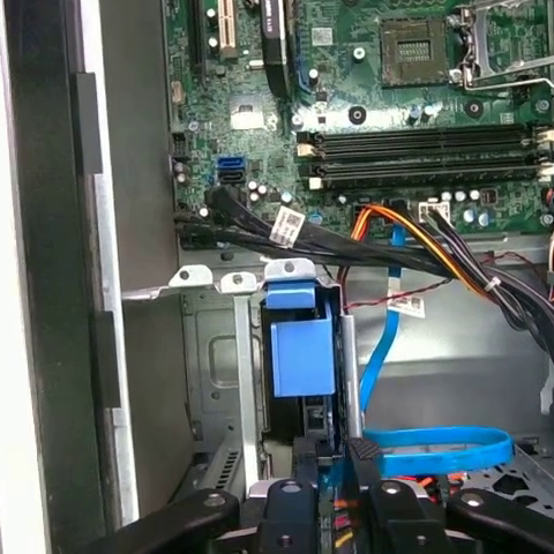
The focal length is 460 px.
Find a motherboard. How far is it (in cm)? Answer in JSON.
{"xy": [326, 109], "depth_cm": 29.4}
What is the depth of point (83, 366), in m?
0.14
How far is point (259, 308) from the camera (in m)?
0.16
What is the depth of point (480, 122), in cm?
29.4
